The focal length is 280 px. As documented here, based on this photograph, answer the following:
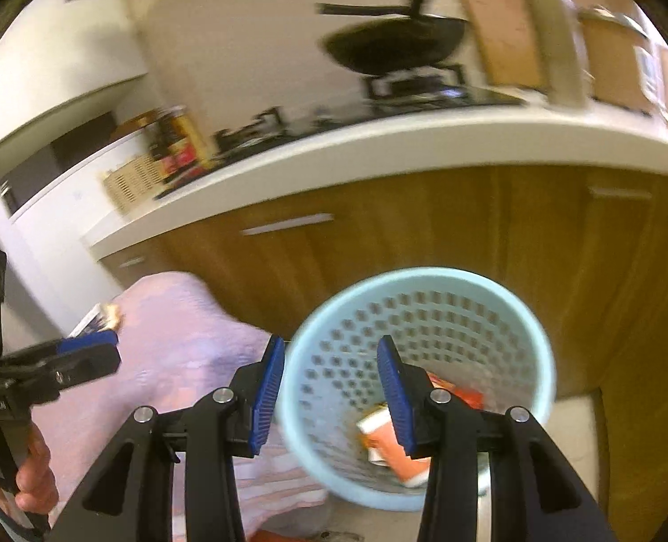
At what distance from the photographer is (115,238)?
50.9 cm

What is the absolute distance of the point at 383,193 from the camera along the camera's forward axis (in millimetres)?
321

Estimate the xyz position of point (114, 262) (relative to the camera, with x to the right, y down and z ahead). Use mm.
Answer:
(-625, -30, 597)

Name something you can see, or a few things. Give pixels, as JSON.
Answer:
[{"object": "orange paper cup", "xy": [392, 438]}]

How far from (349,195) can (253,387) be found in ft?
0.938

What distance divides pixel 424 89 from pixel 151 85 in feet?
3.486

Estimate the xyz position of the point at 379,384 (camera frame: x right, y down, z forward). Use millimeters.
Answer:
(74, 184, 416)

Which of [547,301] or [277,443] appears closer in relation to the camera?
[277,443]

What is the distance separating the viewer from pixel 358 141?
0.891ft

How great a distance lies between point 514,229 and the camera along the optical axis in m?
0.299

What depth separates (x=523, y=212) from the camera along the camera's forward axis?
27.9 centimetres

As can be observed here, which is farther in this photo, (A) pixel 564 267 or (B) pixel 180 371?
(A) pixel 564 267

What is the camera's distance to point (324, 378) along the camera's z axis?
317 millimetres

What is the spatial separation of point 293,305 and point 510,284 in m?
0.384

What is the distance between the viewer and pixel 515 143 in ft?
0.716

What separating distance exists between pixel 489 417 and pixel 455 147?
26.1cm

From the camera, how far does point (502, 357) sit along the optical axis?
0.267 metres

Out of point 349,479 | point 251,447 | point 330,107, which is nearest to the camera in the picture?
point 251,447
